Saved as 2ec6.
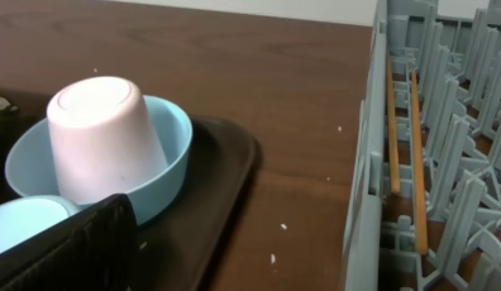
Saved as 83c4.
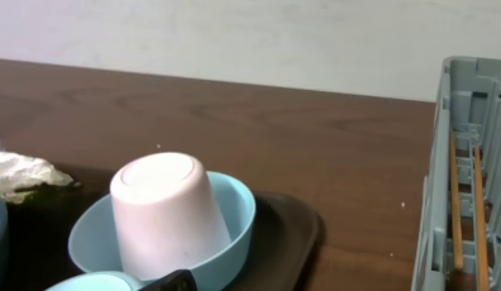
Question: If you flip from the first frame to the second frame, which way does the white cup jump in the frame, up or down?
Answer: down

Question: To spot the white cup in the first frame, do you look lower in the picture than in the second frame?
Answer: no

